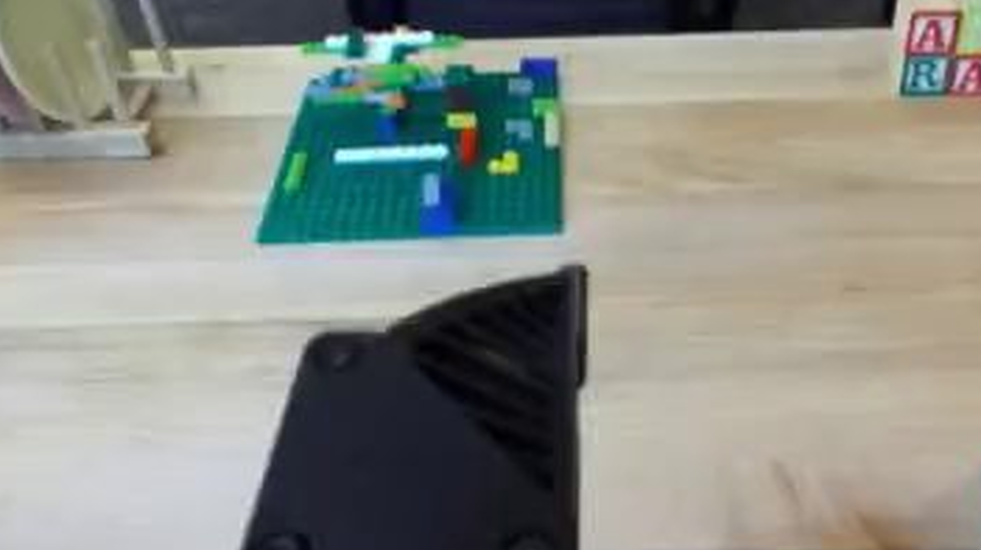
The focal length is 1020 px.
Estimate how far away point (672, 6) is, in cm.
151.3
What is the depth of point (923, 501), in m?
0.409
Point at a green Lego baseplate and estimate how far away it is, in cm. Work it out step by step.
Pixel: (339, 202)
Edge pixels: (283, 157), (560, 148)
Size in pixels = sqrt((560 - 283)^2 + (157 - 148)^2) = 277 px
True size: about 16.1 cm
Depth = focal length * true size / size in pixels = 1020 * 16.1 / 277 = 59.3 cm
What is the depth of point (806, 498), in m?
0.410
